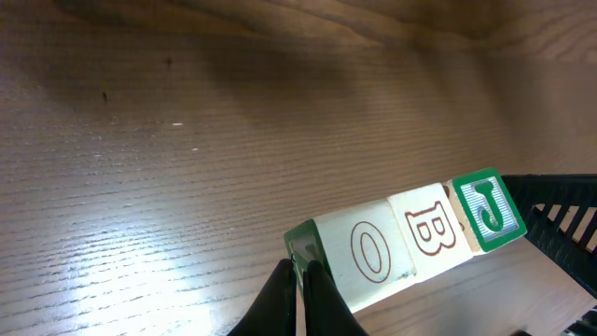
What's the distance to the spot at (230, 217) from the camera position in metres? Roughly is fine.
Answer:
~0.20 m
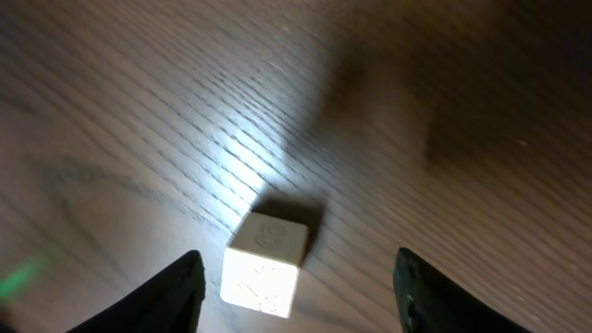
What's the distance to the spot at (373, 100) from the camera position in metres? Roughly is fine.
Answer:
~0.12 m
